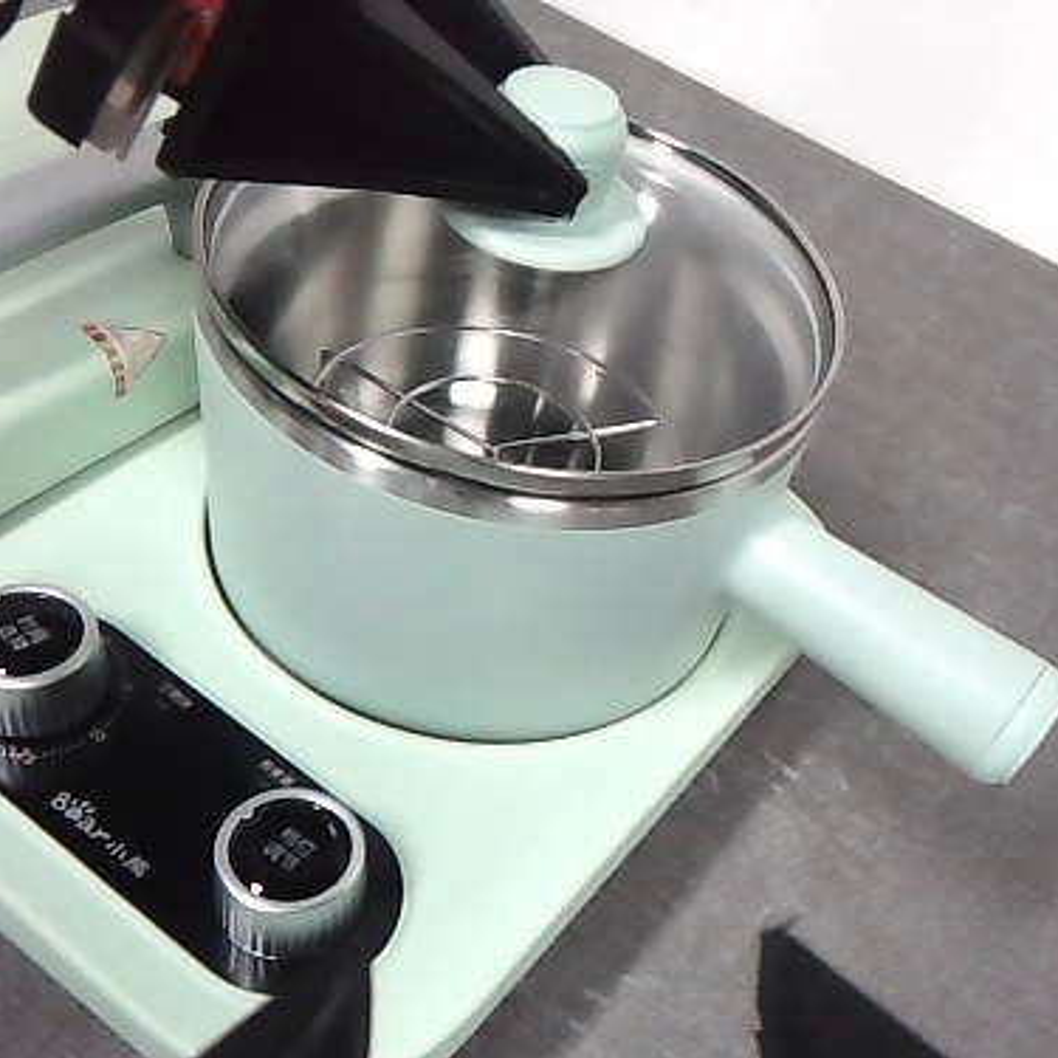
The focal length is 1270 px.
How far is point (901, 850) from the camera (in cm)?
40.3
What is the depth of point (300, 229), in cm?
32.9
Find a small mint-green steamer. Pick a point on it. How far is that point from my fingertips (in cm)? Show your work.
Where the fingertips would meet: at (571, 978), depth ≈ 12.3 cm
Small mint-green steamer: at (455, 576), depth ≈ 28.2 cm
Forward = object depth - fingertip depth = 28.2 - 12.3 = 15.9 cm
Right of the fingertips ≈ -2.5 cm
Down from the fingertips ≈ -5.1 cm
Distance = √(forward² + right² + down²) = √(15.9² + (-2.5)² + (-5.1)²) = 16.9 cm
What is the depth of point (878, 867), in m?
0.397
